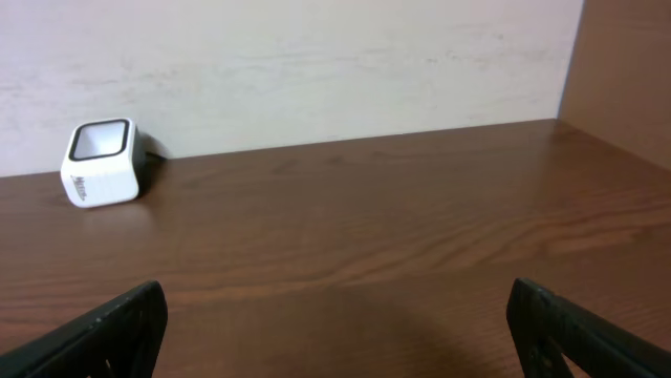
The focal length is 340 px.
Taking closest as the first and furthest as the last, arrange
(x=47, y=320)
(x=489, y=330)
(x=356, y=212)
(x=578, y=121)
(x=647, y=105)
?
(x=489, y=330), (x=47, y=320), (x=356, y=212), (x=647, y=105), (x=578, y=121)

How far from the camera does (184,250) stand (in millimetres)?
385

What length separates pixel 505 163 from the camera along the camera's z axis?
0.527 metres

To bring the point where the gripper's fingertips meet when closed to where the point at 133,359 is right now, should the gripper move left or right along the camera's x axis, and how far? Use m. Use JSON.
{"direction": "left", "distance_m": 0.047}

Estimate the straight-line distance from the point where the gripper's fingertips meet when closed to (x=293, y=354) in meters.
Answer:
0.203

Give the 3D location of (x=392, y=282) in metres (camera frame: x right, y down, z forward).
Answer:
(0.058, 0.092, 0.328)

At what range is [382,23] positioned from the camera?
523mm

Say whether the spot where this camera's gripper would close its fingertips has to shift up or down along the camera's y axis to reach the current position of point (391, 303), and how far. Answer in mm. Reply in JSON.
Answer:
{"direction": "down", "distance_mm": 70}

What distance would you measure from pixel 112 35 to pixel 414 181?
479mm

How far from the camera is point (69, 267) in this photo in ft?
1.208

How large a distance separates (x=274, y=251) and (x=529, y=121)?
1.853 ft

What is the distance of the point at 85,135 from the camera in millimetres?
477

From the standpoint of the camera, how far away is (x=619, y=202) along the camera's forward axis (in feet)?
1.394

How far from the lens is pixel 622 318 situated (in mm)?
283

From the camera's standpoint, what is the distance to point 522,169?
1.657 feet

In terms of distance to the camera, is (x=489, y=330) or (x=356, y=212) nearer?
(x=489, y=330)

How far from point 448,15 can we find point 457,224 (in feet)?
1.123

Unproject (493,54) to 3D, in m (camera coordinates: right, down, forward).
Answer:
(0.274, -0.227, 0.575)

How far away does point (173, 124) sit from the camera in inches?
21.79

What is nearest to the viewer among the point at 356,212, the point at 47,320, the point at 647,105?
the point at 47,320

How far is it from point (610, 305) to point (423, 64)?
41.9cm

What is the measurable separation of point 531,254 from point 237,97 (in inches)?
18.19

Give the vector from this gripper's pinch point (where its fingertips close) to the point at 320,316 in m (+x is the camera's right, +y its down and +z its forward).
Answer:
(-0.011, 0.079, 0.205)

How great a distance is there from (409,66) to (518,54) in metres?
0.196

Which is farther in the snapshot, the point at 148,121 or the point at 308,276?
the point at 148,121

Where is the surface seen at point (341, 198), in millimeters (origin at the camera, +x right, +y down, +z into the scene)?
(12, 15, 459)

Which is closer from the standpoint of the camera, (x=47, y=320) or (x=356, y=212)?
(x=47, y=320)
